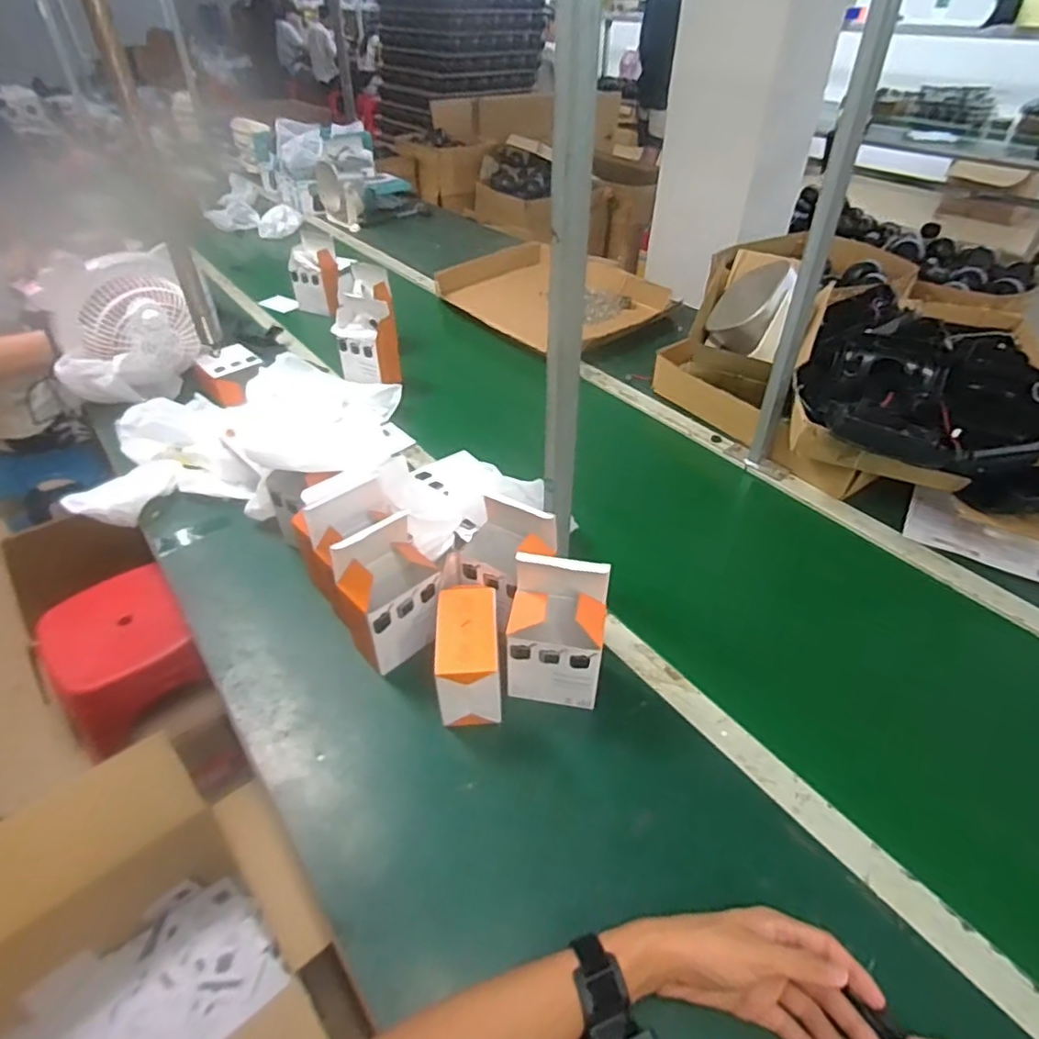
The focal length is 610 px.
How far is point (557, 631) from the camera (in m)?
0.609
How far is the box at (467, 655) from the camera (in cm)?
65.9
